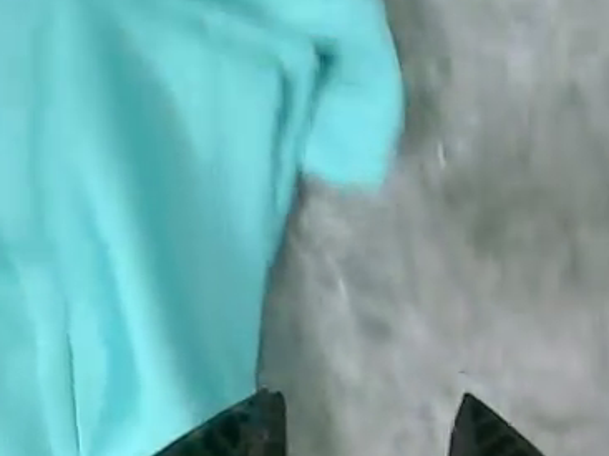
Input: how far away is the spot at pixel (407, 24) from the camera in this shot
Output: roughly 14.8 centimetres
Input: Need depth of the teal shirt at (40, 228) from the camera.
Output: roughly 16.9 centimetres
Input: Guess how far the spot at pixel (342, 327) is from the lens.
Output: roughly 17.3 centimetres
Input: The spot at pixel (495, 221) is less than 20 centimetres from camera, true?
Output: yes
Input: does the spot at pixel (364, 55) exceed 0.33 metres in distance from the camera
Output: no
